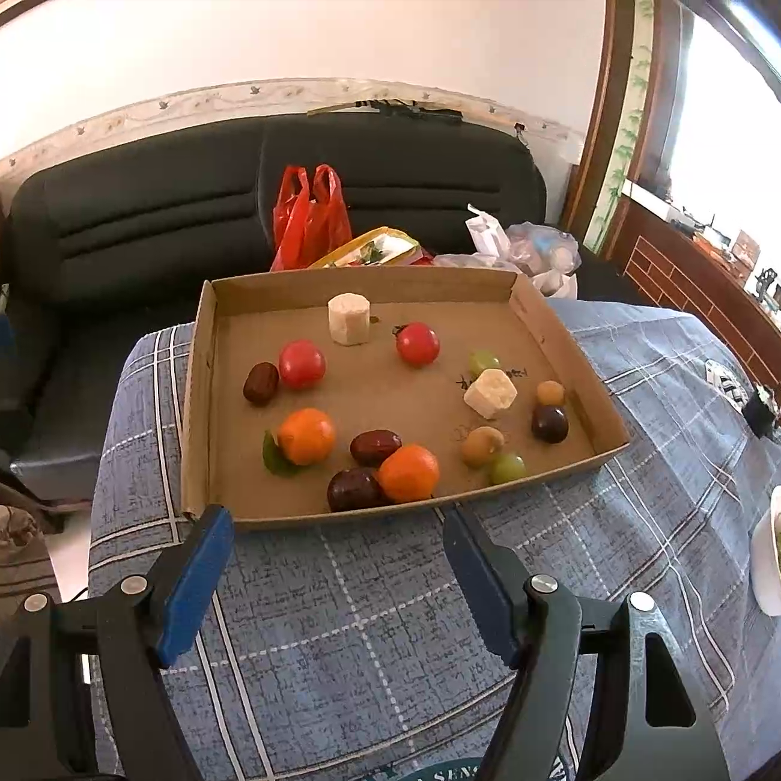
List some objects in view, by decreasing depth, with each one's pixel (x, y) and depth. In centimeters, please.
- white plastic bag: [489, 239]; 88.7 cm
- white plastic bag: [543, 248]; 87.0 cm
- white plastic bag: [476, 260]; 86.8 cm
- red plastic bag: [306, 228]; 85.6 cm
- white plastic bag: [552, 283]; 83.6 cm
- cardboard box: [406, 379]; 27.5 cm
- green grape: [480, 361]; 27.2 cm
- banana piece: [349, 313]; 27.1 cm
- red tomato: [417, 345]; 26.5 cm
- brown date: [261, 385]; 24.6 cm
- red tomato: [302, 364]; 24.5 cm
- banana piece: [493, 392]; 24.0 cm
- brown date: [371, 448]; 22.1 cm
- green grape: [507, 467]; 21.5 cm
- brown date: [355, 488]; 19.8 cm

